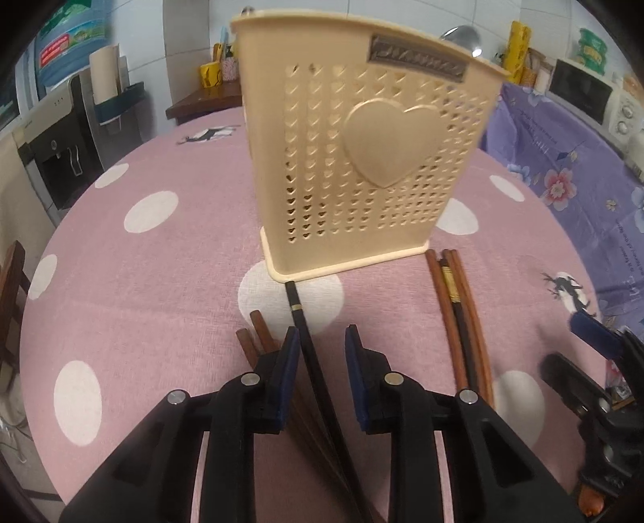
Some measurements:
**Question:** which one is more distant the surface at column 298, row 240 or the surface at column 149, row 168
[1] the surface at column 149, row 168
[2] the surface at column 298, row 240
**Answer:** 1

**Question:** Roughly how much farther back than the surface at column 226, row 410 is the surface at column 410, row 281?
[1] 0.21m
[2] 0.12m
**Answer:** 2

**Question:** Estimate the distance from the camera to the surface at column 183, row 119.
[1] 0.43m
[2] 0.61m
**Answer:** 2

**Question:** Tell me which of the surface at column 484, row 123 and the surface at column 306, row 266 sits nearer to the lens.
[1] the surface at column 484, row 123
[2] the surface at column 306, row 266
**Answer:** 1

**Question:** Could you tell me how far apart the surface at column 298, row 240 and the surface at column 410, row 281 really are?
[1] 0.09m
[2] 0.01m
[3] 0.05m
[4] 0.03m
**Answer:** 1

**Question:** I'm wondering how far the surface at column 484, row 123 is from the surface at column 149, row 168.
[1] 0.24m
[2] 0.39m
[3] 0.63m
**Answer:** 2

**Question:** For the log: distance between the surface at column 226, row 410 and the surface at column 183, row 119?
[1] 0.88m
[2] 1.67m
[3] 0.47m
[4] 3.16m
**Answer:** 1

